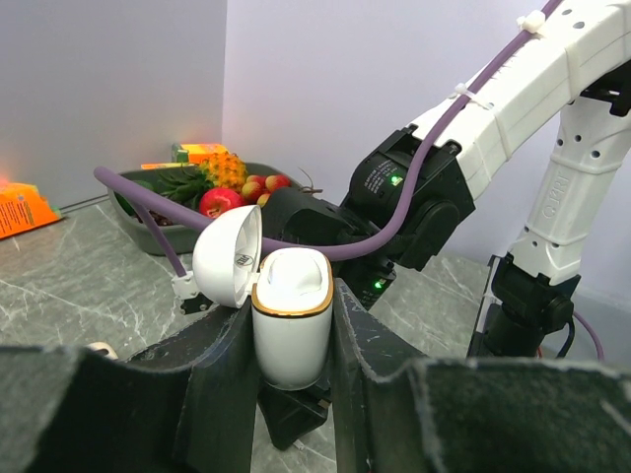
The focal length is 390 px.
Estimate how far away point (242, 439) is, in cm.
9.5
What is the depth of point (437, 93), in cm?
71.9
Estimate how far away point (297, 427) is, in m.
0.338
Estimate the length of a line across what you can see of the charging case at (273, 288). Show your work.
Physical size ≈ 5.2 cm
Opposite edges: (220, 216), (325, 359)
Size in pixels = sqrt((325 - 220)^2 + (359 - 216)^2) = 177 px
